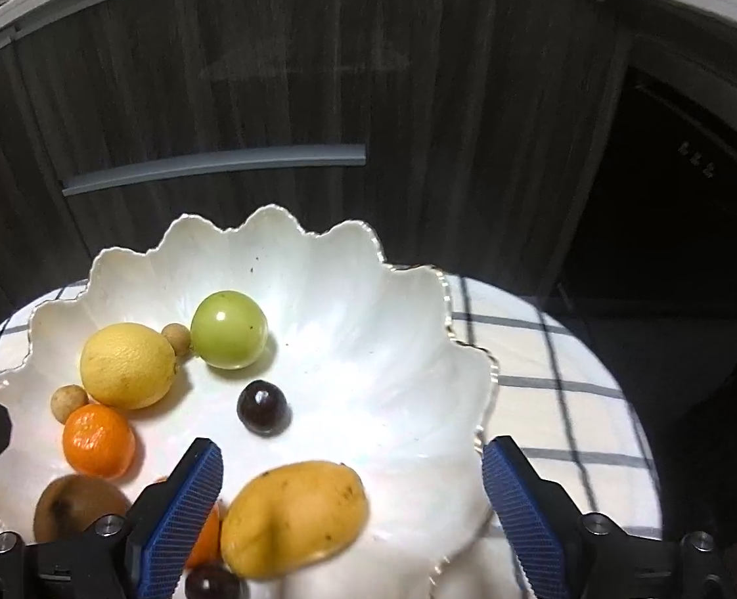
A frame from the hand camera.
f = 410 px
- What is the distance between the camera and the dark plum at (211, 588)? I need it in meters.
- 0.137 meters.
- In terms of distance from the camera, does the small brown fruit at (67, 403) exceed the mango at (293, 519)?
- yes
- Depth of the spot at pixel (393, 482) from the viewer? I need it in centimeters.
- I'd estimate 19.7 centimeters.
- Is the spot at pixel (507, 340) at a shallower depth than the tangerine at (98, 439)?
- no
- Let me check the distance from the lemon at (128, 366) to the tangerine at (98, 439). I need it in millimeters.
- ~46 millimeters
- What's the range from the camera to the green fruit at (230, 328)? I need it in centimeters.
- Depth: 22.3 centimeters.
